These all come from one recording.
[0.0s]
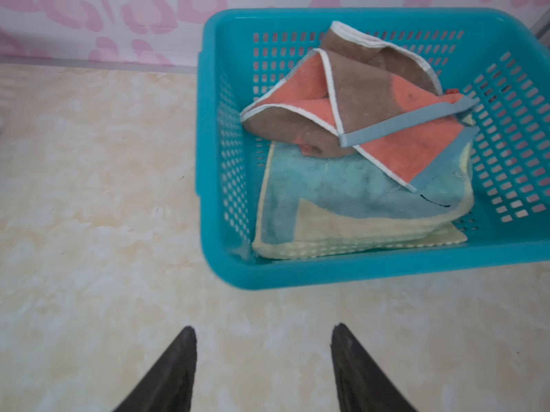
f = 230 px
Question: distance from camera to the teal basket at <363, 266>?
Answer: Roughly 14.8 centimetres

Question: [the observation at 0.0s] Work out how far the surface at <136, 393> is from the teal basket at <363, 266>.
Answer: Roughly 12.8 centimetres

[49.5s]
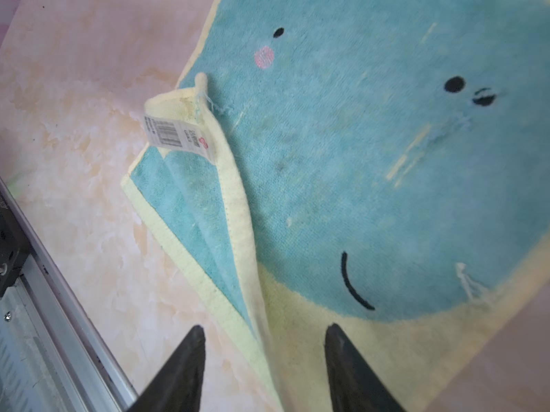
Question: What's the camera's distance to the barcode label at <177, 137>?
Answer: Roughly 15.1 centimetres

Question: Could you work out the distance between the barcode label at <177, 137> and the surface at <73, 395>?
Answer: Roughly 23.3 centimetres

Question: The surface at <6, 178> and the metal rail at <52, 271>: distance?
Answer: Roughly 17.5 centimetres

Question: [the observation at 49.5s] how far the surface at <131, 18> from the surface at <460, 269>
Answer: Roughly 34.8 centimetres

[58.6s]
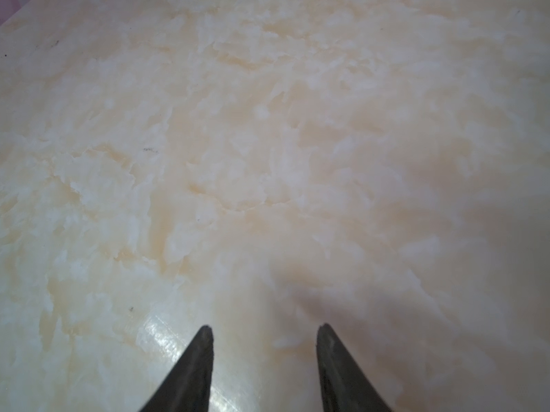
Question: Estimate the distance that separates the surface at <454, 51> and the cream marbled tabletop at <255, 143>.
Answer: Roughly 17.4 centimetres

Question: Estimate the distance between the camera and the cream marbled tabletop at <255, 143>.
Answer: Roughly 19.2 centimetres

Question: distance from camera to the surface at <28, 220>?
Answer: Roughly 20.1 centimetres

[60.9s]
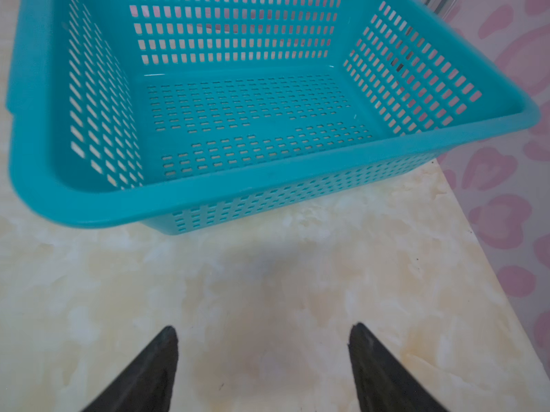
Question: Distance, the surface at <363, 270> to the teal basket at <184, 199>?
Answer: Roughly 17.9 centimetres

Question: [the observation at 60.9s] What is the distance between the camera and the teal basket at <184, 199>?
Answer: Roughly 9.2 centimetres

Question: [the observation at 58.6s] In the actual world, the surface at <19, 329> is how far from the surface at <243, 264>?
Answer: Roughly 18.2 centimetres

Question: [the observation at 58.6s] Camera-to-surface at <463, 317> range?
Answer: Roughly 13.1 centimetres

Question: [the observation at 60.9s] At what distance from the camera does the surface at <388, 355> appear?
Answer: Roughly 7.6 centimetres

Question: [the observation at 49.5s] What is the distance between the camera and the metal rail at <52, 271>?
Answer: Roughly 23.0 centimetres

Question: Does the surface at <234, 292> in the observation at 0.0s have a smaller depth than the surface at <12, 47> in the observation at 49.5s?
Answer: Yes

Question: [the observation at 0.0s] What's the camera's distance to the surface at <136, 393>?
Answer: Roughly 6.0 centimetres

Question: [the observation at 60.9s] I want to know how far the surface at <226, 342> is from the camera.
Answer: Roughly 16.3 centimetres

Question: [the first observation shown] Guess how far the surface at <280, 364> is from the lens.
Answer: Roughly 21.3 centimetres

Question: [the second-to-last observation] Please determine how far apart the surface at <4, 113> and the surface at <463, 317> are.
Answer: Roughly 48.4 centimetres

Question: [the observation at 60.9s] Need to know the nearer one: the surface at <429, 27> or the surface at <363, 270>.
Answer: The surface at <363, 270>

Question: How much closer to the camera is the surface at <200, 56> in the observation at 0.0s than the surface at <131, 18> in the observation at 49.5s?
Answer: 3.1 centimetres

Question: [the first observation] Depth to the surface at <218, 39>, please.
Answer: Roughly 22.9 centimetres

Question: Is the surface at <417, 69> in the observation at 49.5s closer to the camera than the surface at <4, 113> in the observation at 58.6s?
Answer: Yes

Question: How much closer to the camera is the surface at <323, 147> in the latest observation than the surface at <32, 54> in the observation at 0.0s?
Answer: 7.8 centimetres

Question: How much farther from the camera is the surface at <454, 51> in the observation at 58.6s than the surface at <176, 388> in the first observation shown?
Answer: 12.2 centimetres

